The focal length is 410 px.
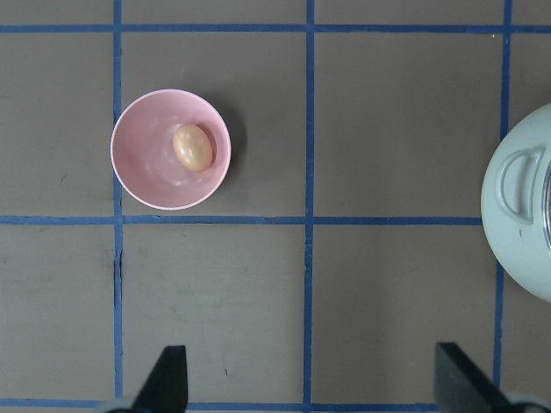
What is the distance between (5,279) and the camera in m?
0.516

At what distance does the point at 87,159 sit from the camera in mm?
509

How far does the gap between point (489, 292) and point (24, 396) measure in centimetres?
60.7

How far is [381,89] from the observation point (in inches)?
19.66

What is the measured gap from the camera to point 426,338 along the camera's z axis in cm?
50.8

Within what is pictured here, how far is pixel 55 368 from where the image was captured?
519 mm

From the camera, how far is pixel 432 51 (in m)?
0.496

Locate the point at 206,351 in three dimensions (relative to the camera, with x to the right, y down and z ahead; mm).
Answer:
(-87, 183, 515)

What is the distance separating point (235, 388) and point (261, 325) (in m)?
0.088

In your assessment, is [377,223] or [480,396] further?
[377,223]

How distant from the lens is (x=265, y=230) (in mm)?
508

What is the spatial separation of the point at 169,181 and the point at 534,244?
1.317ft

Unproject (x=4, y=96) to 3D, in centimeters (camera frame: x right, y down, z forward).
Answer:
(-34.0, -13.8, 50.8)

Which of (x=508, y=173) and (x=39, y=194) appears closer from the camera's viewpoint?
(x=508, y=173)

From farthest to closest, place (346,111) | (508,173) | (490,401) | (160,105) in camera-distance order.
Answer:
(346,111), (160,105), (508,173), (490,401)

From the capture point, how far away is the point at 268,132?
504 mm

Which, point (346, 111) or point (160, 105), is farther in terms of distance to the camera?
point (346, 111)

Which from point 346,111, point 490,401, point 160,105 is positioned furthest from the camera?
point 346,111

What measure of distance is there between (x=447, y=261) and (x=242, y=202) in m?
0.266

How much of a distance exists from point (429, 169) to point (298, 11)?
253 millimetres

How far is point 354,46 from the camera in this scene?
49.8cm

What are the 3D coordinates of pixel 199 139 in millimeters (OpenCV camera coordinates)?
(-88, -77, 471)

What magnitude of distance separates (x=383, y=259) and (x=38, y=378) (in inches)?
18.35
